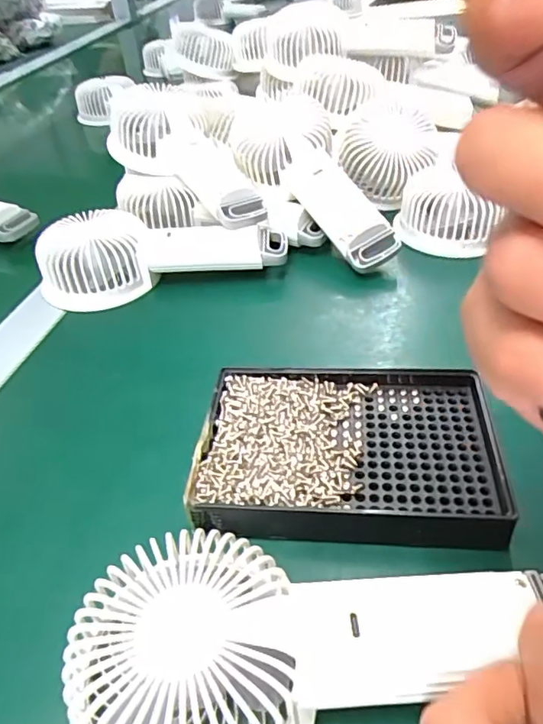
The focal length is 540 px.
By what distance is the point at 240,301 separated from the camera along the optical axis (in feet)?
1.263

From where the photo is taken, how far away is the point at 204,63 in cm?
62.7

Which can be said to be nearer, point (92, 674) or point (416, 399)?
point (92, 674)

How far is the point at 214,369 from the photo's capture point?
0.331 m

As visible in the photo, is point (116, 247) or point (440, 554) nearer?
point (440, 554)

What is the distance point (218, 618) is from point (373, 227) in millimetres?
286

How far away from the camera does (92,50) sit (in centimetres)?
119.4

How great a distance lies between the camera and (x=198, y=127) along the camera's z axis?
17.04 inches

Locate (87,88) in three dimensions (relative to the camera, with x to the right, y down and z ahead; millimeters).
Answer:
(-233, -346, 686)

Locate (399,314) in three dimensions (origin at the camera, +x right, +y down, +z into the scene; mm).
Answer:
(84, -31, 356)

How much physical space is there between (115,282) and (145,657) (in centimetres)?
26.5

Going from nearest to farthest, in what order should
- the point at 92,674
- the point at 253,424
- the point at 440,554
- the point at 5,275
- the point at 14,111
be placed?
the point at 92,674 < the point at 440,554 < the point at 253,424 < the point at 5,275 < the point at 14,111

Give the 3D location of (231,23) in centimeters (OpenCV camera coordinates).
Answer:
(-8.0, -66.6, 106.5)

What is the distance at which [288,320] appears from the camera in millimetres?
364

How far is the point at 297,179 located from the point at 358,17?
0.759 metres

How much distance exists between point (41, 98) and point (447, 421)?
43.06 inches

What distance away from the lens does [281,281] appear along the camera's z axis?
39.8cm

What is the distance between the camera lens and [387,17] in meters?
1.057

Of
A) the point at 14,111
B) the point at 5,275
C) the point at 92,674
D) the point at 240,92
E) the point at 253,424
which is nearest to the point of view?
the point at 92,674

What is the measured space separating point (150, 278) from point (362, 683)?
0.982 feet

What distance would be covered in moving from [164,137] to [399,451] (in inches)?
12.26

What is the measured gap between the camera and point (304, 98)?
0.439m
